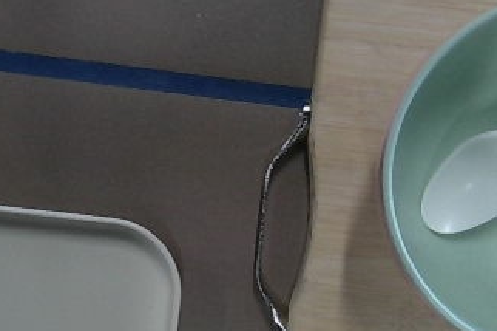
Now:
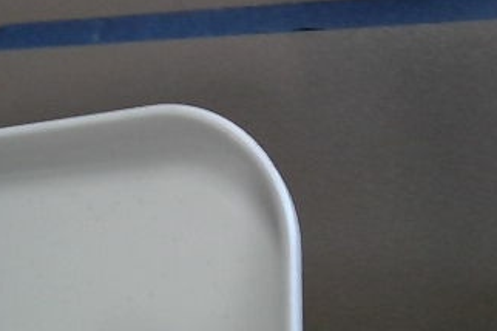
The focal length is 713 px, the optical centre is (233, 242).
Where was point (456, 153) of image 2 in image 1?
[56, 168]
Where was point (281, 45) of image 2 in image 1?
out of view
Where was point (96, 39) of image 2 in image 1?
out of view
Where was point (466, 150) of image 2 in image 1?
[63, 167]
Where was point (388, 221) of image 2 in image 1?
[10, 207]
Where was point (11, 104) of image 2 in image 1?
out of view
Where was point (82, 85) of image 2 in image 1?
out of view
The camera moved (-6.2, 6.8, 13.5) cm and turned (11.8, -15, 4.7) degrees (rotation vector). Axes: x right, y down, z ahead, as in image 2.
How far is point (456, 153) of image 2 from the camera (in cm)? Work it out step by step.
Match in image 1: (56, 168)
Lens distortion: small
Corrected for the turn = (56, 168) rotated by (-11.8, 15, -4.7) degrees = (247, 323)
Shift in x = 247 - 456 = -209 px
Pixels from centre = 247 - 233 = 14 px
Depth = (focal length * move right - pixels from centre * move ahead) / shift = (713 * (-6.2) - 14 * 13.5) / (-209) = (-4420.6 - 189) / (-209) = -4609.6 / (-209) = 22.1 cm
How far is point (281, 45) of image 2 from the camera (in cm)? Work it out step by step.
Match in image 1: out of view, so can't triangulate
Estimated depth ≈ 24.1 cm
